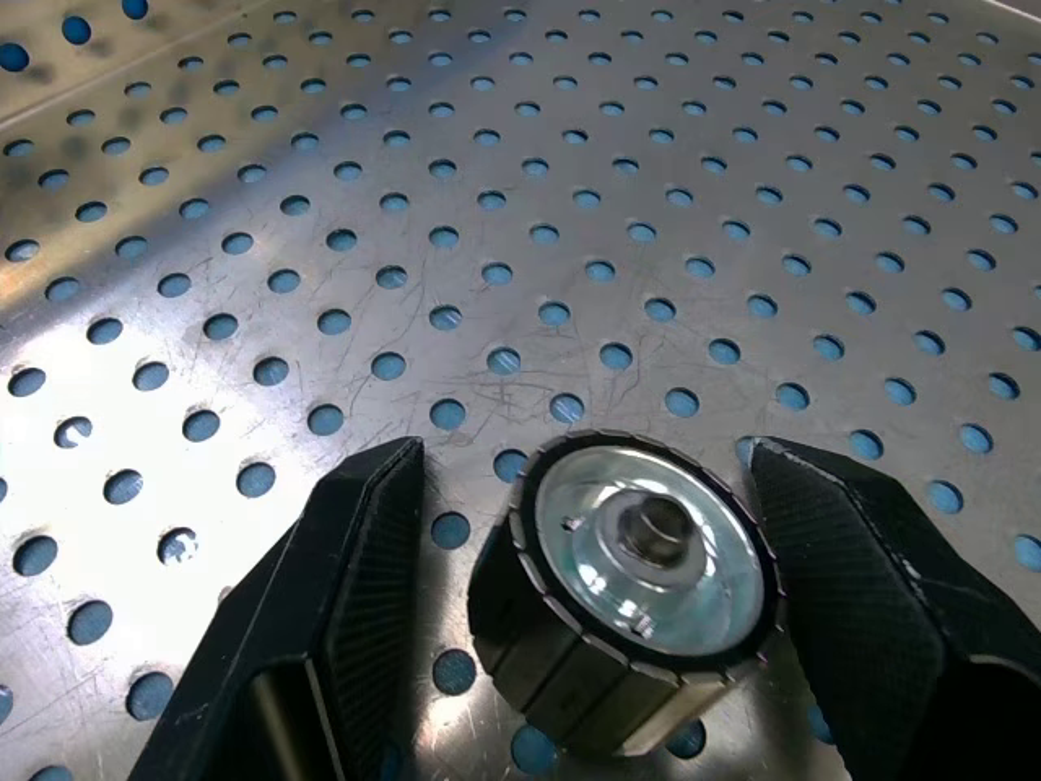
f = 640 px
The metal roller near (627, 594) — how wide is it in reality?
0.042 m.

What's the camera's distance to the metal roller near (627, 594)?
0.075 m.

